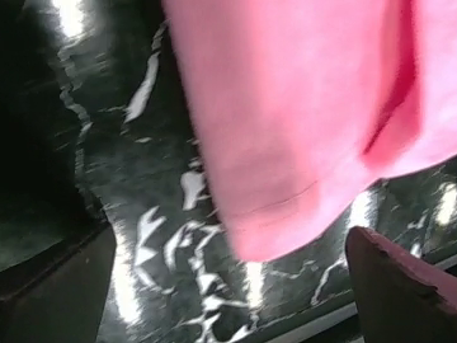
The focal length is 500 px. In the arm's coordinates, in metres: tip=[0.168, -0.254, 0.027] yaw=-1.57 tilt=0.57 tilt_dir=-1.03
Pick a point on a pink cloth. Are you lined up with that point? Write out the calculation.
Pink cloth: pixel (375, 19)
Spot straight below the gripper: (198, 205)
Gap right in the image ≈ 0.053 m
Gap up in the image ≈ 0.058 m
Image right, in the arm's axes = (cos(yaw), sin(yaw)) = (cos(-1.57), sin(-1.57)) = (0.001, -1.000)
Image up, in the arm's axes = (-sin(yaw), cos(yaw)) = (1.000, 0.001)
Move = gap right × image right + gap up × image up = 0.053 × (0.001, -1.000) + 0.058 × (1.000, 0.001) = (0.058, -0.053) m
Target = tip + move = (0.168, -0.254) + (0.058, -0.053) = (0.226, -0.307) m
Length of the move = √(0.058² + (-0.053)²) = 0.079 m
Lined up (within 0.02 m)? 0.079 ≥ 0.02, so no
